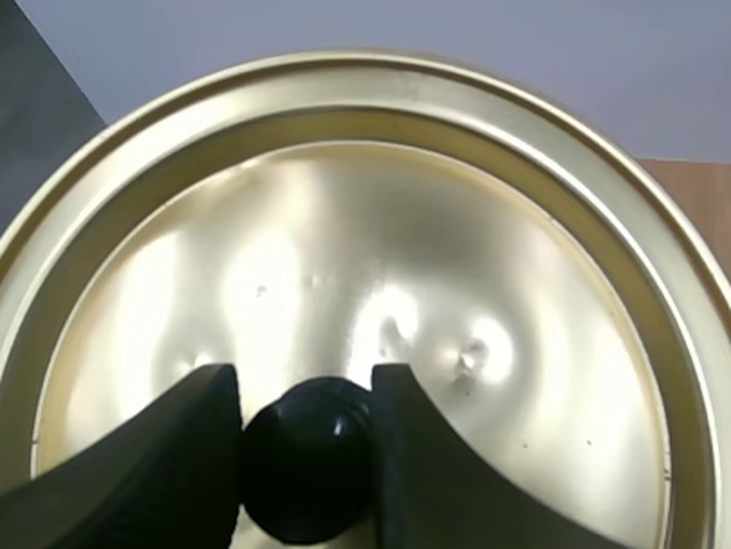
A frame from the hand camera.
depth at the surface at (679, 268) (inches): 5
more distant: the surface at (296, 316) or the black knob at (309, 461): surface at (296, 316)
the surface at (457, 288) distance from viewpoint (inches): 6
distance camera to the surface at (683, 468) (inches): 5
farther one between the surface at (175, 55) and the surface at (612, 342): surface at (175, 55)
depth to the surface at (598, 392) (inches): 5
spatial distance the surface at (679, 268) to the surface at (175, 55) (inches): 20
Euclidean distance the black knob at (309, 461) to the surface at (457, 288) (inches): 2
